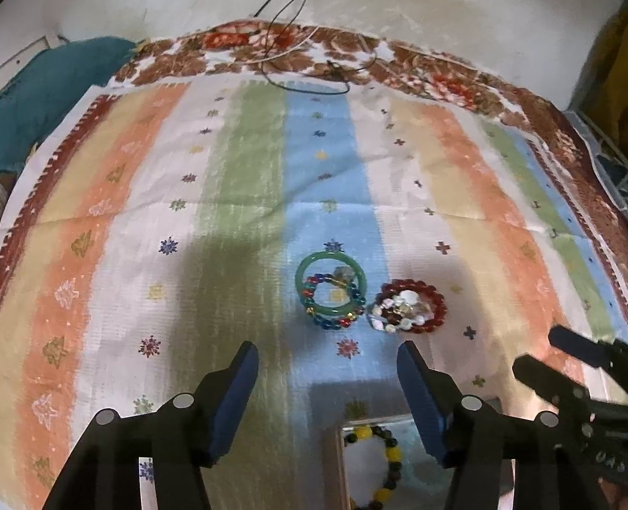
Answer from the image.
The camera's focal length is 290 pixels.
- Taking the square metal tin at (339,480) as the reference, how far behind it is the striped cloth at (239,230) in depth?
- 17.4 cm
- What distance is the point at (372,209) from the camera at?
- 36.0 cm
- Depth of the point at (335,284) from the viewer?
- 29.4 cm
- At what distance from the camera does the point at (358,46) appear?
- 67.4 cm
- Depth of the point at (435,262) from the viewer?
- 32.7 cm
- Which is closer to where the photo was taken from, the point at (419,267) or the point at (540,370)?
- the point at (540,370)
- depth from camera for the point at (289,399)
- 22.0 cm
